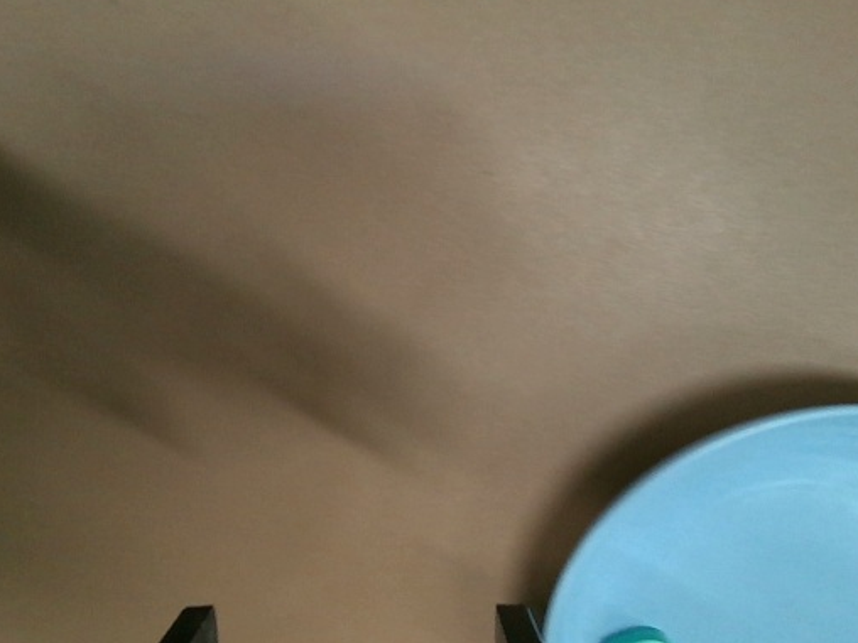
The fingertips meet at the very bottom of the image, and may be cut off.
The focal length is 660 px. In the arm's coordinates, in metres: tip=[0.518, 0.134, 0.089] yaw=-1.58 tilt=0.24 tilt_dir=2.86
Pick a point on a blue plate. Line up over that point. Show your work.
Blue plate: pixel (757, 581)
Spot straight below the gripper: (383, 463)
Offset right in the image ≈ 0.143 m
Offset up in the image ≈ -0.045 m
Image right, in the arm's axes = (cos(yaw), sin(yaw)) = (cos(-1.58), sin(-1.58)) = (-0.009, -1.000)
Image up, in the arm's axes = (-sin(yaw), cos(yaw)) = (1.000, -0.009)
Move = offset right * image right + offset up * image up = 0.143 * (-0.009, -1.000) + (-0.045) * (1.000, -0.009) = (-0.046, -0.143) m
Goal = tip + move = (0.518, 0.134) + (-0.046, -0.143) = (0.472, -0.009) m
Distance to move = sqrt((-0.046)^2 + (-0.143)^2) = 0.150 m
Already lined up (within 0.02 m)? 0.150 >= 0.02, so no
